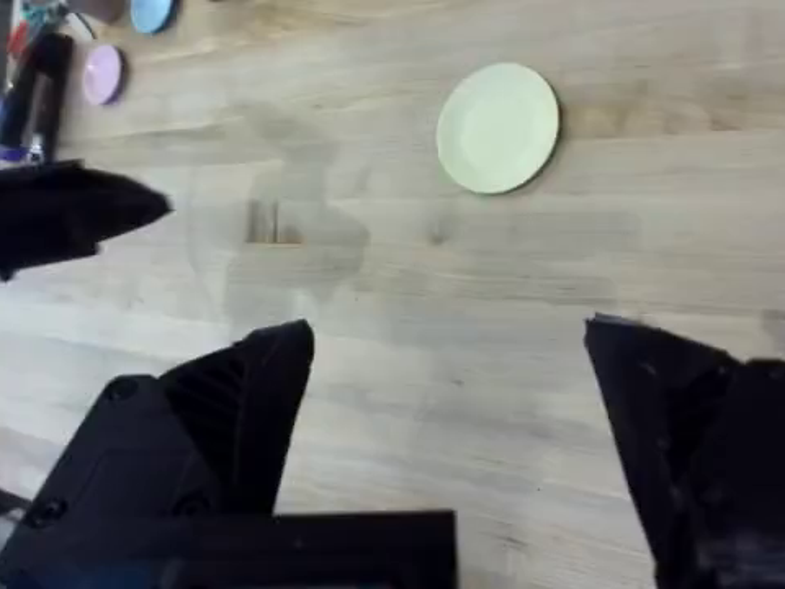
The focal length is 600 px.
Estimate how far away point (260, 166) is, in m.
0.66
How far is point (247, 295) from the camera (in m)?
0.66
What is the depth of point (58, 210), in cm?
35.3
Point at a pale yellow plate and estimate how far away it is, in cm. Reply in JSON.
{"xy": [497, 121], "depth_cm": 52.5}
